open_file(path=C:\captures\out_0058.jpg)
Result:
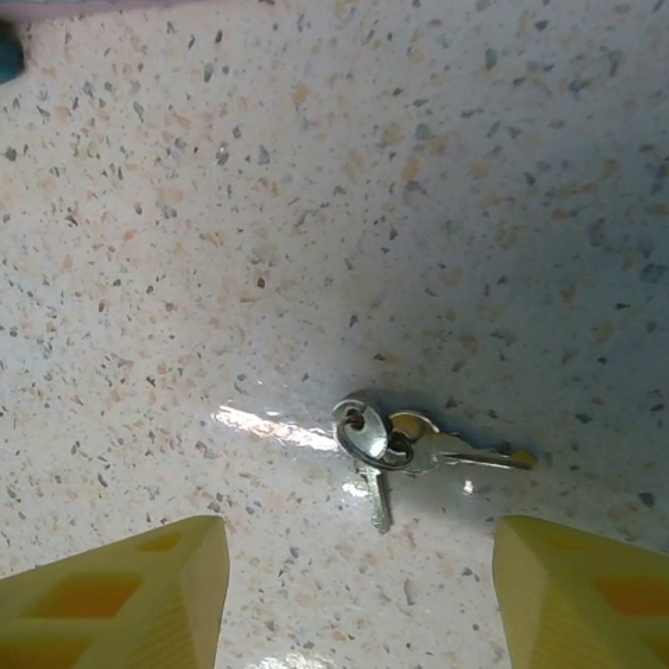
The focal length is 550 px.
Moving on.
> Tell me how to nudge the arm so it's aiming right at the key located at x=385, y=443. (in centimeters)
right 0.5, up 0.4
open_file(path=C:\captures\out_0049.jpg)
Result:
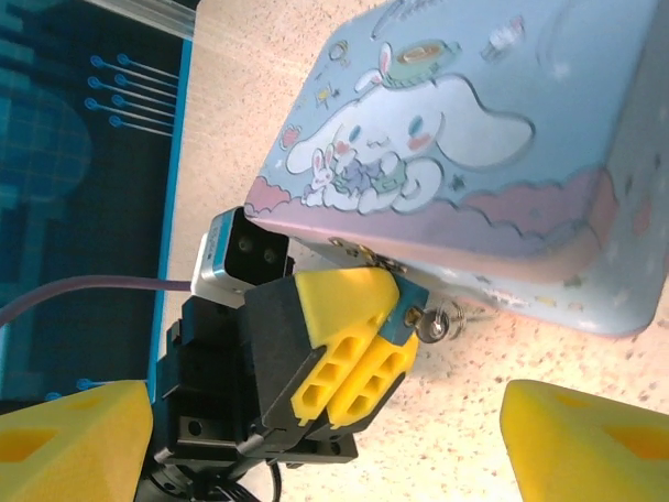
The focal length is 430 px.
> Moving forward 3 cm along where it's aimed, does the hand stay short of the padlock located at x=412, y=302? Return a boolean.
True
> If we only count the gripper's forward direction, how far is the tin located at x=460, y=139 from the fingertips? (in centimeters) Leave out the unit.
6.9
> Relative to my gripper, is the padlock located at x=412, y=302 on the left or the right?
right
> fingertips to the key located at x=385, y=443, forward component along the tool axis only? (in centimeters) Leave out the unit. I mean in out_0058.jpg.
2.3
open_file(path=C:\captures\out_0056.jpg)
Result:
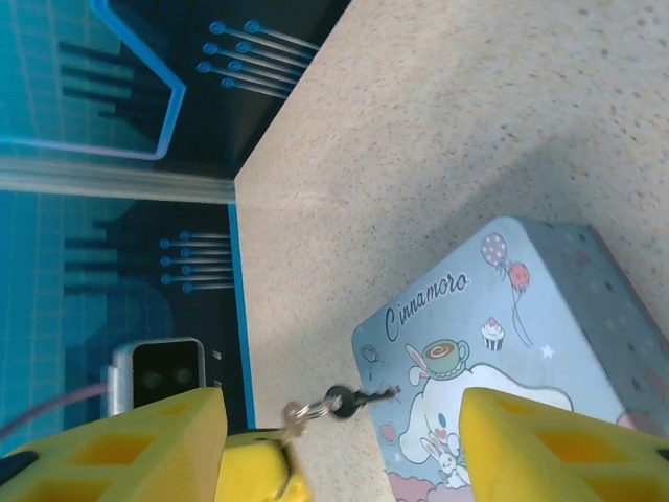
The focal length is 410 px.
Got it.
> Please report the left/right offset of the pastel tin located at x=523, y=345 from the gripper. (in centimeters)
right 8.8
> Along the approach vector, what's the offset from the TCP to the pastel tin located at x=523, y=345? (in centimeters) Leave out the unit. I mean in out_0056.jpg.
8.9
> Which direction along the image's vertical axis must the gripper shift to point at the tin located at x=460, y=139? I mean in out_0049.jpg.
up
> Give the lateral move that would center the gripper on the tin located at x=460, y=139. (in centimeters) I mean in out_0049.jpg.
right 4.3
